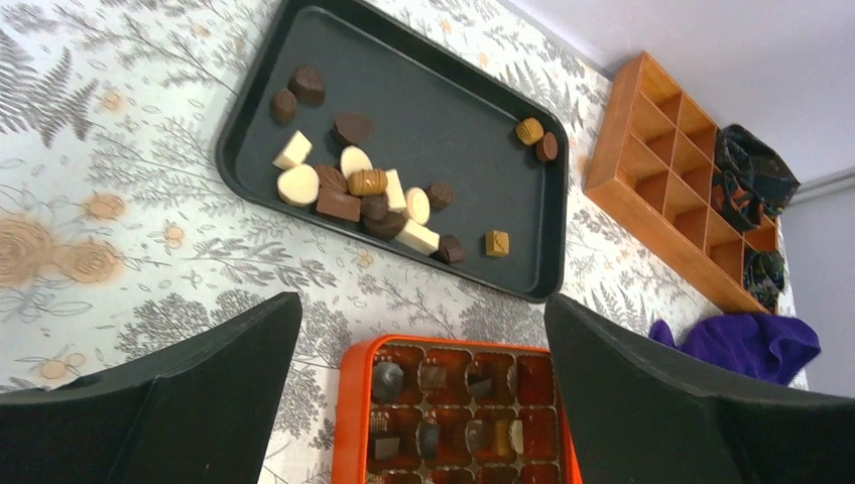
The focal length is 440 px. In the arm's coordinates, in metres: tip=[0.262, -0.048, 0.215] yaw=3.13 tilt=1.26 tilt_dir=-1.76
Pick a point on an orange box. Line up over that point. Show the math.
Orange box: pixel (453, 352)
Going straight down, the gripper lands at: (293, 353)
Error right in the image ≈ 0.121 m
Error up in the image ≈ 0.004 m
Image right, in the arm's axes = (cos(yaw), sin(yaw)) = (cos(3.13), sin(3.13)) = (-1.000, 0.012)
Image up, in the arm's axes = (-sin(yaw), cos(yaw)) = (-0.012, -1.000)
Move = error right * image right + error up * image up = 0.121 * (-1.000, 0.012) + 0.004 * (-0.012, -1.000) = (-0.121, -0.003) m
New position = tip + move = (0.262, -0.048) + (-0.121, -0.003) = (0.141, -0.051) m
Distance to move = sqrt((-0.121)^2 + (-0.003)^2) = 0.121 m
Lined up already (within 0.02 m)? 0.121 >= 0.02, so no
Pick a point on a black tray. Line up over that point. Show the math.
Black tray: pixel (444, 111)
Going straight down, the gripper lands at: (293, 353)
Error right in the image ≈ 0.129 m
Error up in the image ≈ 0.260 m
Image right, in the arm's axes = (cos(yaw), sin(yaw)) = (cos(3.13), sin(3.13)) = (-1.000, 0.012)
Image up, in the arm's axes = (-sin(yaw), cos(yaw)) = (-0.012, -1.000)
Move = error right * image right + error up * image up = 0.129 * (-1.000, 0.012) + 0.260 * (-0.012, -1.000) = (-0.132, -0.258) m
New position = tip + move = (0.262, -0.048) + (-0.132, -0.258) = (0.130, -0.306) m
Distance to move = sqrt((-0.132)^2 + (-0.258)^2) = 0.290 m
Lined up already (within 0.02 m)? 0.290 >= 0.02, so no
